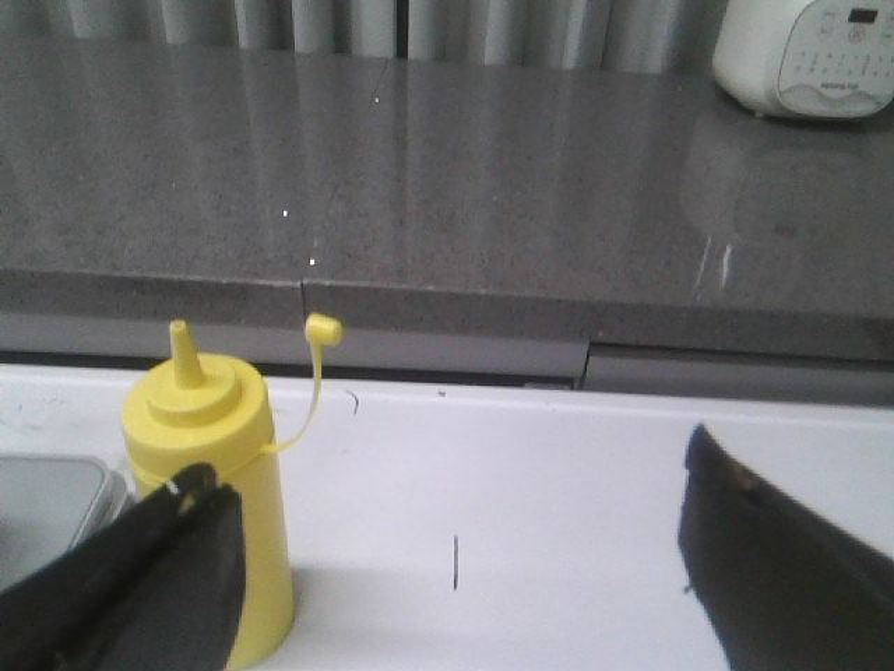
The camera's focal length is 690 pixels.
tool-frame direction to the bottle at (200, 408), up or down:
down
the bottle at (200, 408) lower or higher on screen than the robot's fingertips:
higher
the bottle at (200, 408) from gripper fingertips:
19.1 cm
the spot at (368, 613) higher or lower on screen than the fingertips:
lower
